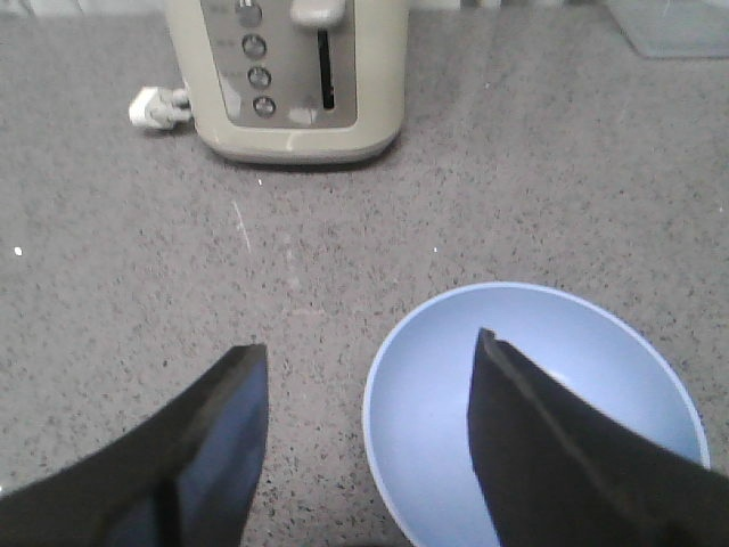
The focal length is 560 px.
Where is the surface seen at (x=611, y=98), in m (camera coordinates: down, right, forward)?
(-0.121, 0.199, 0.455)

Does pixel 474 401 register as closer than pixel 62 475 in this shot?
No

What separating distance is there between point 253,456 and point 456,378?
193mm

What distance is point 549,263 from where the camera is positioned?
0.346 metres

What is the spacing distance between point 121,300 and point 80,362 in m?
0.042

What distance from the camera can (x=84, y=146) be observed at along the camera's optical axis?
1.389ft

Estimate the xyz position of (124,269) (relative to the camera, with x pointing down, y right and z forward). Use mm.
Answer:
(13, -148, 346)

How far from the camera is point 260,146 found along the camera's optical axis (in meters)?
0.376

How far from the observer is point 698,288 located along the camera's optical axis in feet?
1.092

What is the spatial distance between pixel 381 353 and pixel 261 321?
102 millimetres

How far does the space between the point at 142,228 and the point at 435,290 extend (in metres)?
0.195

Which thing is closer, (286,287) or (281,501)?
(281,501)

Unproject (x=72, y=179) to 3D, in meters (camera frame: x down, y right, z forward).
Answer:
(-0.049, -0.208, 0.399)

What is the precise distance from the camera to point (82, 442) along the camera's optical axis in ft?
0.908

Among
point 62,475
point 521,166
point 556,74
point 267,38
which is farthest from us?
point 556,74

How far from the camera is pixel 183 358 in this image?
1.005 ft

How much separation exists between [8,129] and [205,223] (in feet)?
0.654

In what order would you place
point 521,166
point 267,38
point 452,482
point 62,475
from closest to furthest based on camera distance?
point 62,475 → point 452,482 → point 267,38 → point 521,166

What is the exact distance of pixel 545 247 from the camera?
0.355 meters

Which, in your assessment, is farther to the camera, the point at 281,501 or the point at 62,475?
the point at 281,501

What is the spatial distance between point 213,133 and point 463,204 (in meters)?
0.175

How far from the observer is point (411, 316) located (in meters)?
0.255

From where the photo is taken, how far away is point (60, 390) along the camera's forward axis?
11.63 inches
